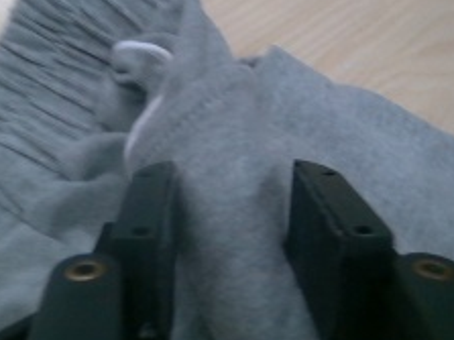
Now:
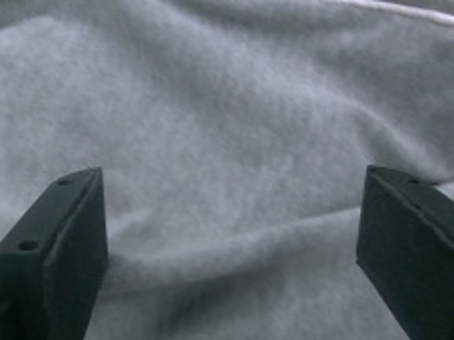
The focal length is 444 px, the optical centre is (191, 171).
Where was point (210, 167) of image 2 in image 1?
hidden
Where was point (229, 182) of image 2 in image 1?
hidden
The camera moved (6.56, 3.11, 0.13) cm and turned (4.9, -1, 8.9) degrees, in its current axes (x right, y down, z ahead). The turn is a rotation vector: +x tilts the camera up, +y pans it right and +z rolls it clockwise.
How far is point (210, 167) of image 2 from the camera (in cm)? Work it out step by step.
In image 1: hidden, so can't triangulate
Estimated depth ≈ 14.9 cm
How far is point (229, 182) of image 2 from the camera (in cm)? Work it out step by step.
In image 1: hidden, so can't triangulate
Estimated depth ≈ 14.6 cm
